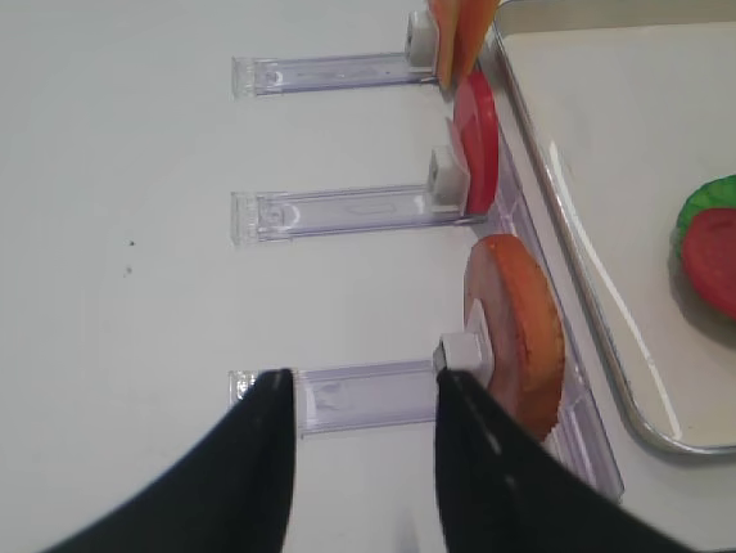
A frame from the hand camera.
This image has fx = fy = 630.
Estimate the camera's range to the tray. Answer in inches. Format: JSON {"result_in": 12.8}
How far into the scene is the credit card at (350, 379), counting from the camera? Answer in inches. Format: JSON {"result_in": null}
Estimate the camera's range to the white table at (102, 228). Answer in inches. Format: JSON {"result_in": 15.6}
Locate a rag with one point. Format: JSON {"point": null}
